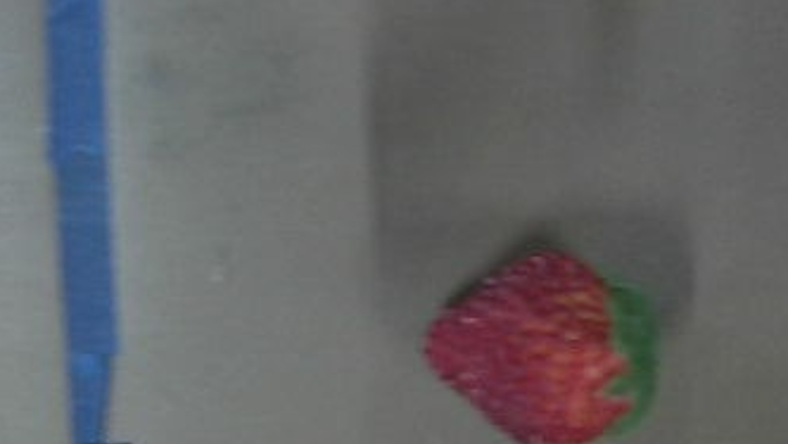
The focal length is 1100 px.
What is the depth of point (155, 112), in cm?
19.3
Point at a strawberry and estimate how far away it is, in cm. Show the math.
Location: (547, 347)
Endpoints: (481, 285), (635, 418)
Size in pixels = sqrt((635 - 481)^2 + (418 - 285)^2) = 203 px
Actual size ≈ 3.3 cm
Distance = focal length * actual size / size in pixels = 1100 * 3.3 / 203 = 17.9 cm
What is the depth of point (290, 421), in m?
0.21
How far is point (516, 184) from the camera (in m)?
0.20
